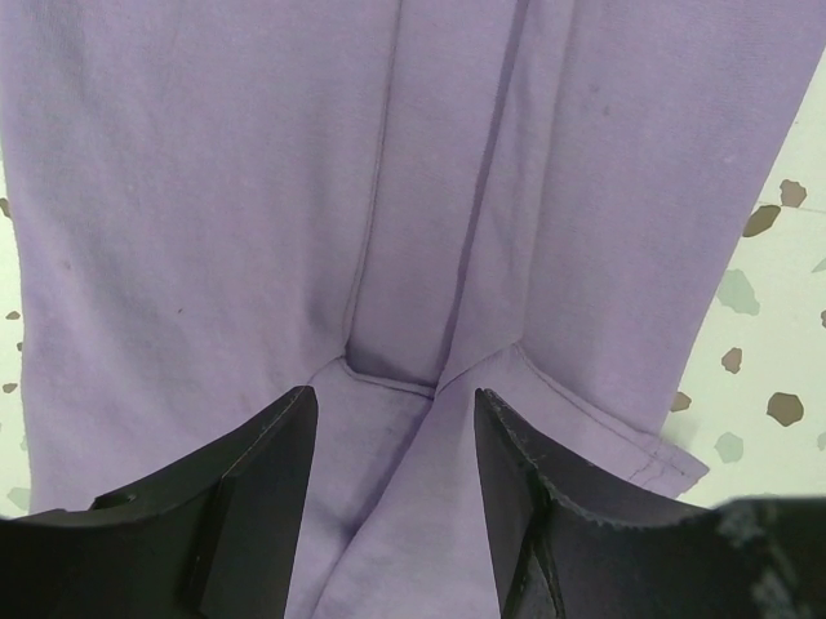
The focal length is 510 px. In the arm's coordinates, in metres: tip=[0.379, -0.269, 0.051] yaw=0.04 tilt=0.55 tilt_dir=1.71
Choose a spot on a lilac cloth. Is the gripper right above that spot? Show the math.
Lilac cloth: at (408, 205)
Spot straight below the gripper: (403, 350)
Gap right in the picture ≈ 0.002 m
Gap up in the picture ≈ 0.053 m
Picture right, in the arm's axes = (cos(yaw), sin(yaw)) = (cos(0.04), sin(0.04)) = (0.999, 0.040)
Picture up, in the arm's axes = (-sin(yaw), cos(yaw)) = (-0.040, 0.999)
Move = gap right × picture right + gap up × picture up = 0.002 × (0.999, 0.040) + 0.053 × (-0.040, 0.999) = (0.000, 0.053) m
Target = tip + move = (0.379, -0.269) + (0.000, 0.053) = (0.379, -0.216) m
Length of the move = √(0.000² + 0.053²) = 0.053 m
Lined up (within 0.02 m)? 0.053 ≥ 0.02, so no
